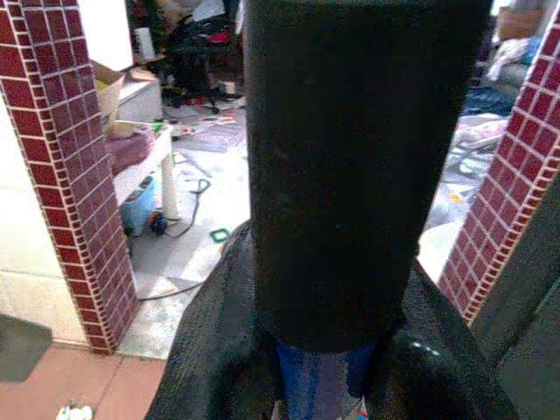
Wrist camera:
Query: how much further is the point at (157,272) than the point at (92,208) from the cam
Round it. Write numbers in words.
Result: Forty-one centimetres
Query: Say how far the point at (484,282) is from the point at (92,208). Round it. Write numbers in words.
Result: Eighty-four centimetres
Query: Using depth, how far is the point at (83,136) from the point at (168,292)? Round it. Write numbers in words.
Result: Fifty-seven centimetres
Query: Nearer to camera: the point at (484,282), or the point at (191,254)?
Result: The point at (484,282)
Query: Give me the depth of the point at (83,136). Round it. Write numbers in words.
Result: Sixty-eight centimetres
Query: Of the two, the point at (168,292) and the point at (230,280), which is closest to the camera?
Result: The point at (230,280)
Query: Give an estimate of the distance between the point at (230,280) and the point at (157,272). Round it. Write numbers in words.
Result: One hundred eighteen centimetres
